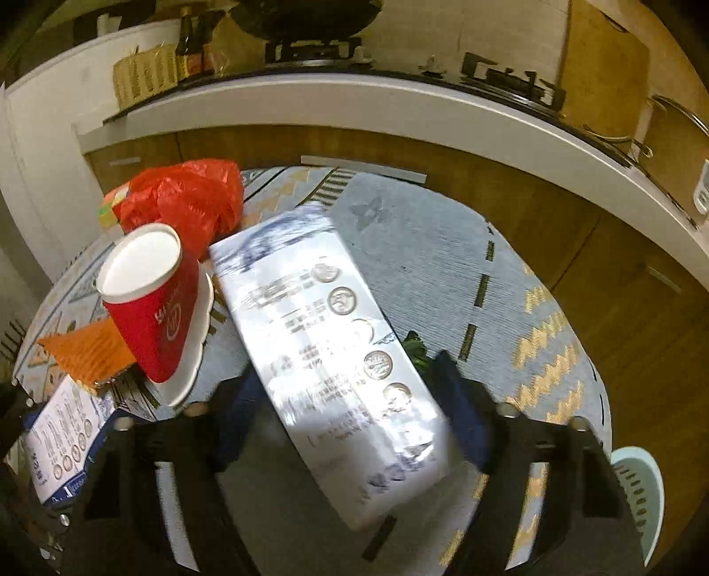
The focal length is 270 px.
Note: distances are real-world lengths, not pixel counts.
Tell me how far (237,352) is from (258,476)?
7.5cm

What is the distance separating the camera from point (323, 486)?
0.08 m

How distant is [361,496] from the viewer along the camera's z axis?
7.4 cm

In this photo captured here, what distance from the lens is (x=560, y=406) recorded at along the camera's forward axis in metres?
0.12

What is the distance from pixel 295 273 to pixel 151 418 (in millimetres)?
133

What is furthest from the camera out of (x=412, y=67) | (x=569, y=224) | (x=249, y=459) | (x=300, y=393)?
(x=412, y=67)

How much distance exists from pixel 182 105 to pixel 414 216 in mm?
336

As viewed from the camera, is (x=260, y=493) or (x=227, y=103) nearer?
(x=260, y=493)

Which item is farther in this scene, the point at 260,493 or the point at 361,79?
the point at 361,79

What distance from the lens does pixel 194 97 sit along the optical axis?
23.9 cm

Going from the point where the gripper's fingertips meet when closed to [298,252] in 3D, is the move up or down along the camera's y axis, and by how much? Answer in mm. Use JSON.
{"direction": "up", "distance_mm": 51}

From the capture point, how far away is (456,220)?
217 mm

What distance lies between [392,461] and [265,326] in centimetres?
6.8

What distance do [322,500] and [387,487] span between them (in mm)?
49

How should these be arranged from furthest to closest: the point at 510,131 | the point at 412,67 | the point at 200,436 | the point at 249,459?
the point at 412,67 → the point at 510,131 → the point at 249,459 → the point at 200,436

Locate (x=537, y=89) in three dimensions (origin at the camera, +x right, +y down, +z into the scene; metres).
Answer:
(0.347, -0.374, 0.317)

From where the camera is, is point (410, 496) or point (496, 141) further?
point (496, 141)

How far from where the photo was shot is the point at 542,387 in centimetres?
12.9

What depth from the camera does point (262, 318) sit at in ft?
0.32

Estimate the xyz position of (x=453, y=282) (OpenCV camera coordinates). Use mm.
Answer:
(69, -5, 179)

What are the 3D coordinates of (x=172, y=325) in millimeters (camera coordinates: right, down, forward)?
(-88, 18, 112)

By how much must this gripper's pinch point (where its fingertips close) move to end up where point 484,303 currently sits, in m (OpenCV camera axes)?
(0.086, -0.027, 0.038)

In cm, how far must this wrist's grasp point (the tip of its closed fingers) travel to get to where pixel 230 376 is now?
7.5

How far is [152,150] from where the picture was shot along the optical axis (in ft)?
1.07

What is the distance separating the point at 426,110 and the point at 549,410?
0.850ft

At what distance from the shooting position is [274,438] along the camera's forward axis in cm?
12.1

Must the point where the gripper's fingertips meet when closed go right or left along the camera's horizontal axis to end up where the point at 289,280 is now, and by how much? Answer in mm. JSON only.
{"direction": "left", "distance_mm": 26}
